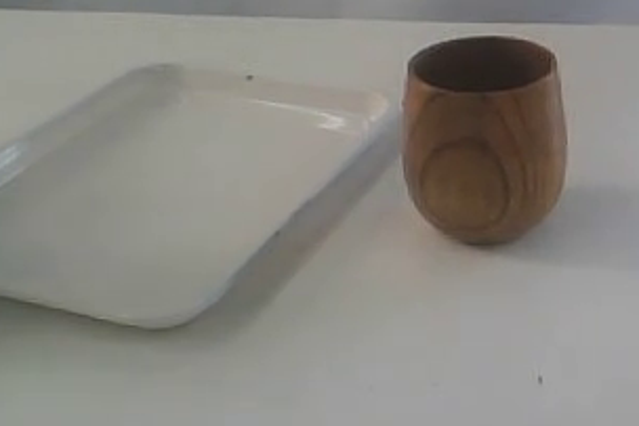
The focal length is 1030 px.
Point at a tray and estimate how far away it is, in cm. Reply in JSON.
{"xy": [120, 213], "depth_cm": 52.3}
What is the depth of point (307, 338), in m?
0.429
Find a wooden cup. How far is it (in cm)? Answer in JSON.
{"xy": [486, 133], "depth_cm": 44.2}
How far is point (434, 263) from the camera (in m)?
0.474
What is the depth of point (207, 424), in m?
0.386
